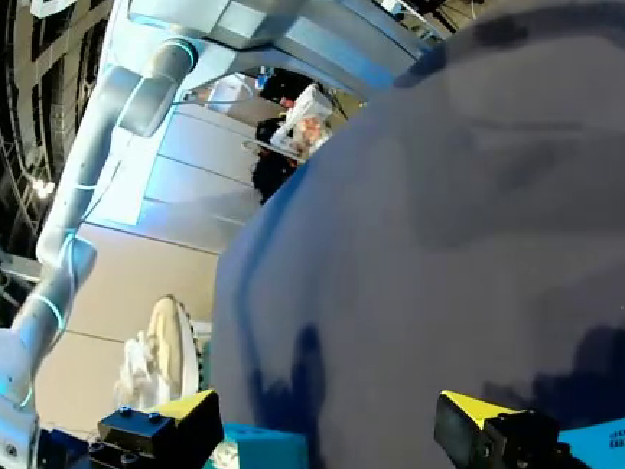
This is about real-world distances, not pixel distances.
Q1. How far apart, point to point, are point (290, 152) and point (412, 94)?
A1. 2.184 m

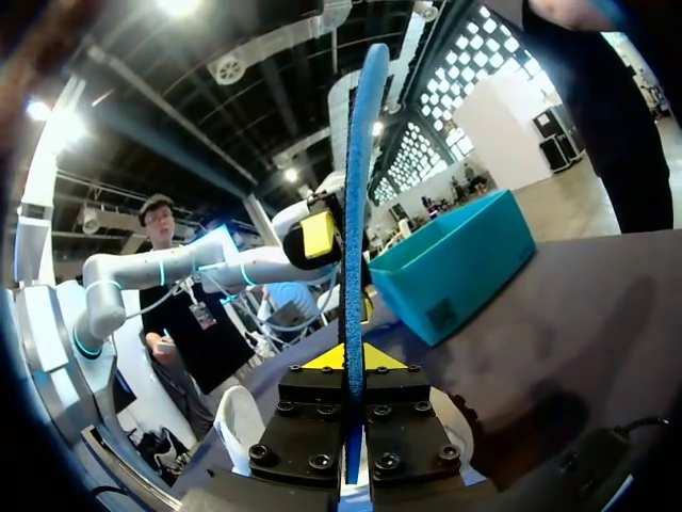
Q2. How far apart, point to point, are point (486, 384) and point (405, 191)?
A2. 7.827 m

